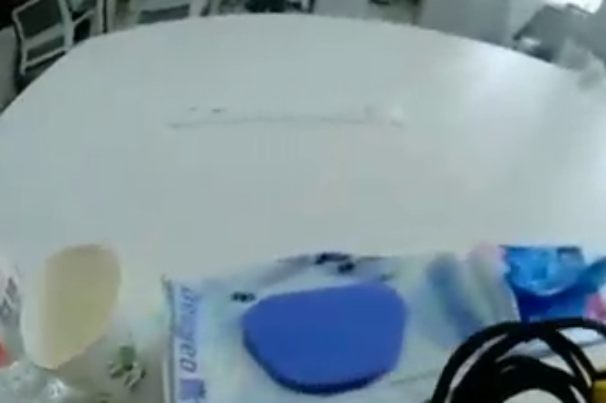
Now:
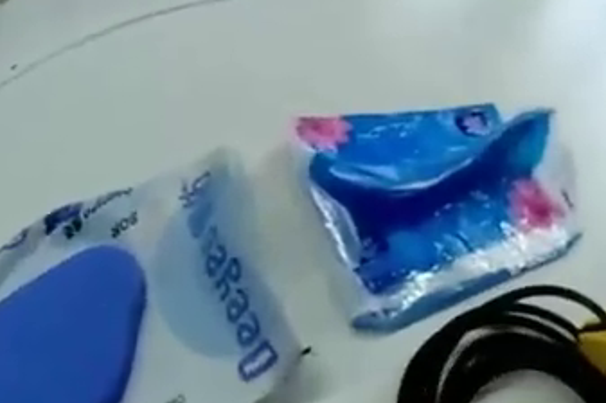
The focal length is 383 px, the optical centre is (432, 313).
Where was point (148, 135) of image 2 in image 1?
[381, 224]
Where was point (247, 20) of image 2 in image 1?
[422, 152]
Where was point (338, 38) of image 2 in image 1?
[485, 183]
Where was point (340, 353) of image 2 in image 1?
hidden
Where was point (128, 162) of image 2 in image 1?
[372, 238]
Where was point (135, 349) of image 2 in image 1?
[403, 343]
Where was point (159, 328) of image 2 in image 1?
[416, 334]
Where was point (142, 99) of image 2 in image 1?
[368, 195]
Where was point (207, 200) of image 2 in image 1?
[444, 278]
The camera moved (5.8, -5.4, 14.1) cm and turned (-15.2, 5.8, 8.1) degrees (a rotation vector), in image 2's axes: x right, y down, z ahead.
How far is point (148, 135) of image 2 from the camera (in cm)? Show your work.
In image 1: (381, 224)
Lens distortion: too large to triangulate
Estimated depth ≈ 14.1 cm
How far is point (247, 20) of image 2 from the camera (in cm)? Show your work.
In image 1: (422, 152)
Lens distortion: too large to triangulate
Estimated depth ≈ 19.9 cm
